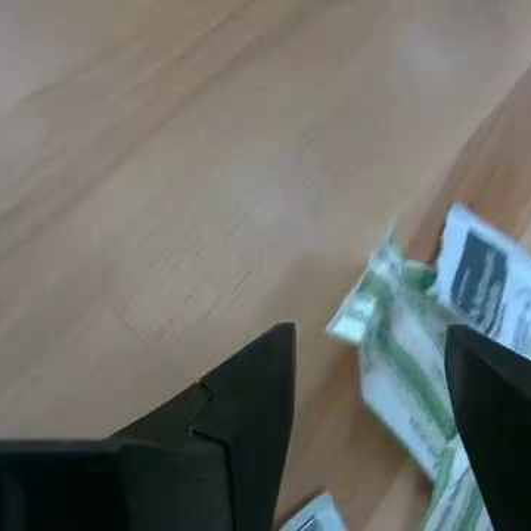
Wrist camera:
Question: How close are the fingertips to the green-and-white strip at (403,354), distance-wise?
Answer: About 3.8 centimetres

